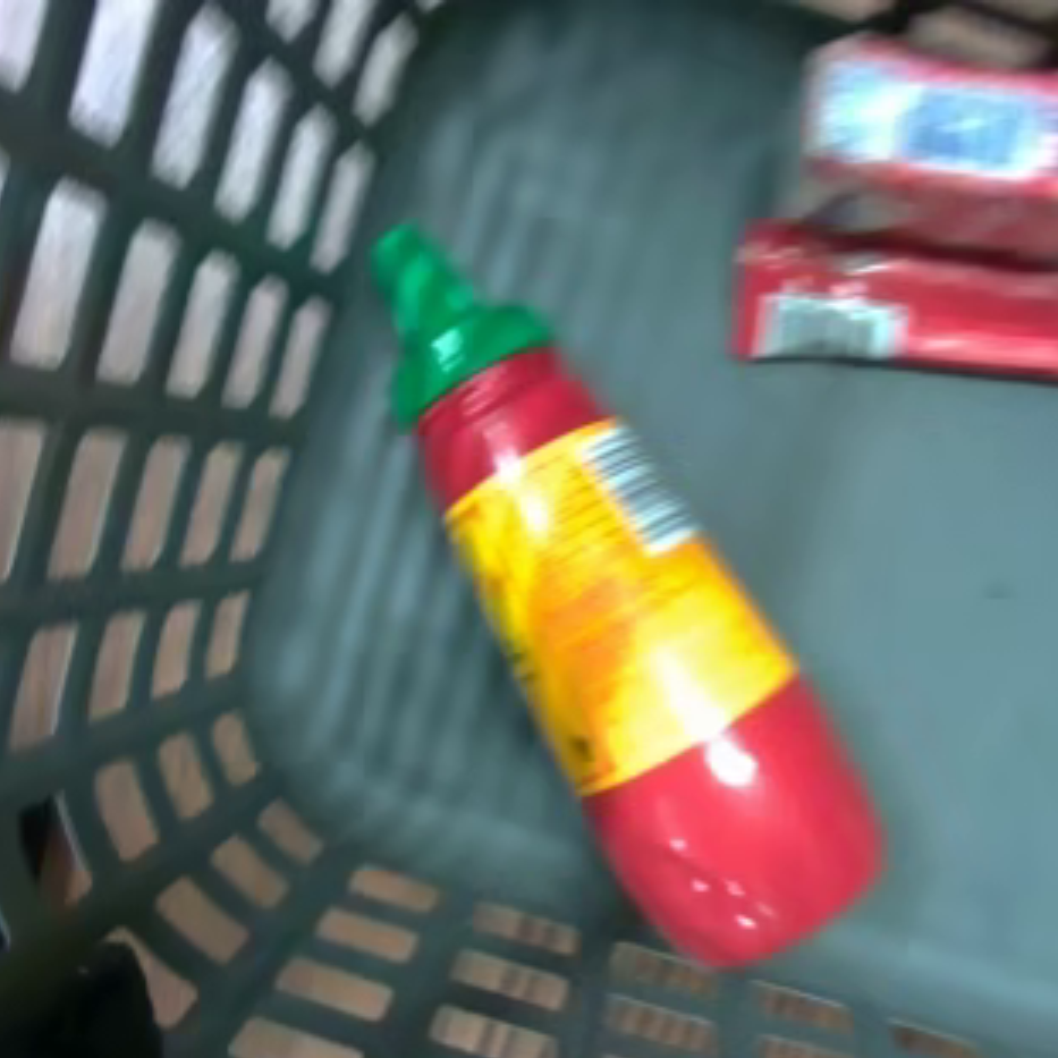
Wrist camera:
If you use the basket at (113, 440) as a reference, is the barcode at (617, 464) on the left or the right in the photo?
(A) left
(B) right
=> (B)
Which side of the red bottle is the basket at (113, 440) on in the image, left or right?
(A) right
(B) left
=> (B)
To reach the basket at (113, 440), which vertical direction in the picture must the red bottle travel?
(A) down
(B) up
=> (B)
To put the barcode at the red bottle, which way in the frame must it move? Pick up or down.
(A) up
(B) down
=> (B)
